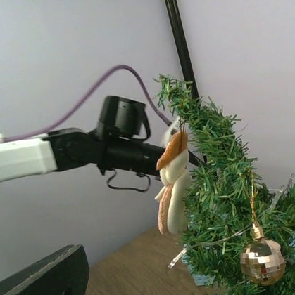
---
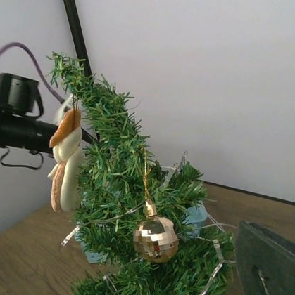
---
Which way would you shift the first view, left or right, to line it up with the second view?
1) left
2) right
1) left
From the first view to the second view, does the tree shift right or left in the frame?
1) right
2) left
2) left
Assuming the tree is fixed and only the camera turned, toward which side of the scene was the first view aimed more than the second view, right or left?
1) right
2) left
2) left
